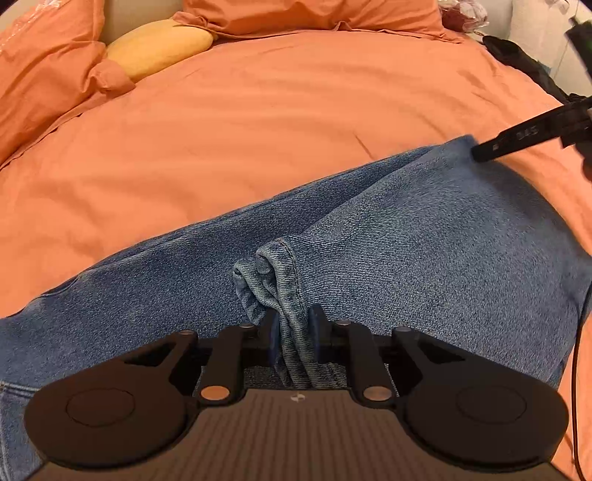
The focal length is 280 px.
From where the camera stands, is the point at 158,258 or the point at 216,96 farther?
the point at 216,96

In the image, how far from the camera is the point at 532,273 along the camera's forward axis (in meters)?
0.167

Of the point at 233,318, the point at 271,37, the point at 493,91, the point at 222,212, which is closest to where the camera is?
the point at 233,318

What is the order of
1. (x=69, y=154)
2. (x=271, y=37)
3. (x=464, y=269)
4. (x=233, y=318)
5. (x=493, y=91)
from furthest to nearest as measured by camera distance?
1. (x=271, y=37)
2. (x=493, y=91)
3. (x=69, y=154)
4. (x=464, y=269)
5. (x=233, y=318)

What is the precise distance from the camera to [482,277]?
0.549ft

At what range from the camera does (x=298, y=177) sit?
8.47 inches

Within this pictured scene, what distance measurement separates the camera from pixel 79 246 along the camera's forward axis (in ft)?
0.612

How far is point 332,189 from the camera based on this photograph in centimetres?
18.7

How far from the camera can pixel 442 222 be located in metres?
0.183

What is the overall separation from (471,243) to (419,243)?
48 millimetres

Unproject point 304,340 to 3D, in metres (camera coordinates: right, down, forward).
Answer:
(0.003, 0.047, 0.136)

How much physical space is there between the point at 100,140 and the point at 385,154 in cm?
33.5

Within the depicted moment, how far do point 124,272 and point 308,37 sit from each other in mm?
504

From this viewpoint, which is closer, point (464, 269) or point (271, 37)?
point (464, 269)

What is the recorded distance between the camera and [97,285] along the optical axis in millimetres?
149

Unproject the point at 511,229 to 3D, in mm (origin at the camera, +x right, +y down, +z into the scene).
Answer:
(185, -16, 187)

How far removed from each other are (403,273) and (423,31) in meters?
0.673

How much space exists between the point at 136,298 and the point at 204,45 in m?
0.478

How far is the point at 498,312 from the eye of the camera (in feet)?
0.512

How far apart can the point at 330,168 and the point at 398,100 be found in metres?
0.156

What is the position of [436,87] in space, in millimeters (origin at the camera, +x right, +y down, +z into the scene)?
(196, -229, 309)

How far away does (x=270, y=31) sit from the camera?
0.424 m
